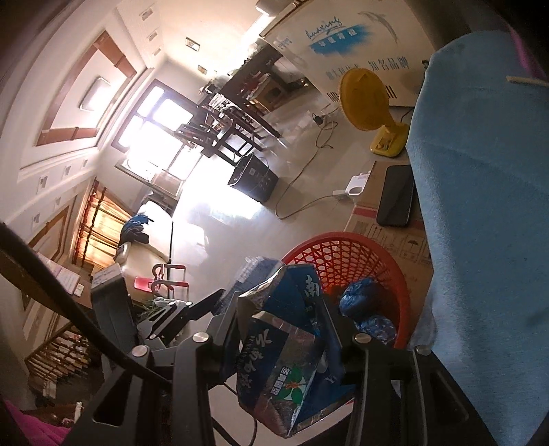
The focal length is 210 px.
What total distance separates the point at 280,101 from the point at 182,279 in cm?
283.2

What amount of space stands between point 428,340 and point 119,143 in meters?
6.196

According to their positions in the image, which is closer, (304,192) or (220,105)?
(304,192)

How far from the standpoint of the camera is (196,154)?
14.852ft

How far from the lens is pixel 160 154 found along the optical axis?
14.433ft

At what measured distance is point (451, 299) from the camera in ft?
0.379

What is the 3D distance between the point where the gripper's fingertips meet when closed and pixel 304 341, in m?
0.039

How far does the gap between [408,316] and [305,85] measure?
301.1 cm

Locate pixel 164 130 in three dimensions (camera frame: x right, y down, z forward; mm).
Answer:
(-2826, -2783, 4163)

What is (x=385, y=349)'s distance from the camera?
6.6 cm

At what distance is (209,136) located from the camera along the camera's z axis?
2233 mm

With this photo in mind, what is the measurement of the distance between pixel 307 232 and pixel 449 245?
104.0 cm

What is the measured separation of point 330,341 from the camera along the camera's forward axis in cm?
8.1

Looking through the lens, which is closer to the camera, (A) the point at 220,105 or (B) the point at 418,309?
(B) the point at 418,309

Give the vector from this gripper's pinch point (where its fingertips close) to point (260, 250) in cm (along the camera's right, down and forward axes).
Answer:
(-11.6, 2.3, 129.9)

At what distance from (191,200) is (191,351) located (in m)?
3.938

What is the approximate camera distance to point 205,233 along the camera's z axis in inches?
92.94

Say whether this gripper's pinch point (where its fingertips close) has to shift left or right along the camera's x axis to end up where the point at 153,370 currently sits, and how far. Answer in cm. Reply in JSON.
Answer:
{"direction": "left", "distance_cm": 4.8}

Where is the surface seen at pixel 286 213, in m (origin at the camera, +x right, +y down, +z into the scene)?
(0.060, -0.185, 1.376)

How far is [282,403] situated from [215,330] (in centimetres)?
5.2

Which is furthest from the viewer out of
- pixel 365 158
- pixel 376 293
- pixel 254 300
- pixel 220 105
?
pixel 220 105

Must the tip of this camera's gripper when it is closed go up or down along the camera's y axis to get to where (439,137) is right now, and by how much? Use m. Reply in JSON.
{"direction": "up", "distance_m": 0.151}

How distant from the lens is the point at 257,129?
2.662 meters

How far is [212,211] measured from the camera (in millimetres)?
2489

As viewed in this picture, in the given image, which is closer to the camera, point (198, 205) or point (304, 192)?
point (304, 192)

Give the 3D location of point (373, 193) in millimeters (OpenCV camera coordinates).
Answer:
(208, -104, 416)

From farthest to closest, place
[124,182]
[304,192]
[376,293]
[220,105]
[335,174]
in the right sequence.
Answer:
1. [124,182]
2. [220,105]
3. [304,192]
4. [335,174]
5. [376,293]
